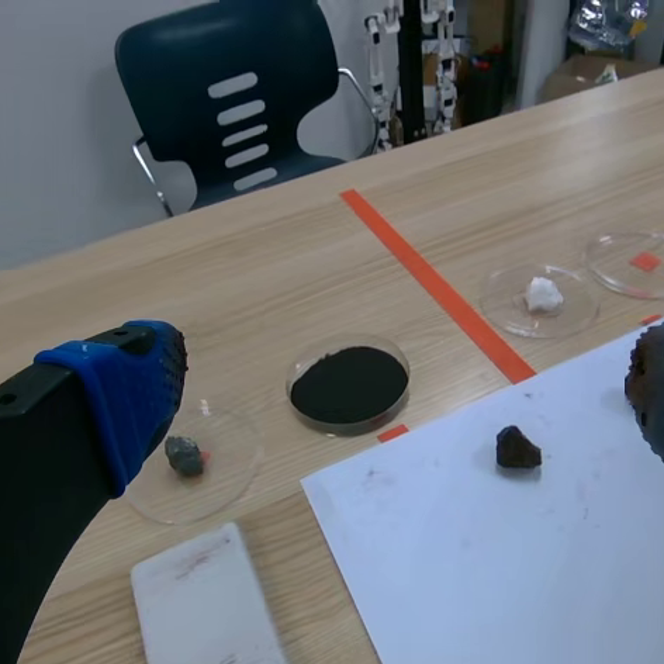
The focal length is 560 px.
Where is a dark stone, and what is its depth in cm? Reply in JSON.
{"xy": [515, 450], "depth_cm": 32.1}
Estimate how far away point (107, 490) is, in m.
0.094
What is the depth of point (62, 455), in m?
0.081
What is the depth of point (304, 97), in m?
1.226
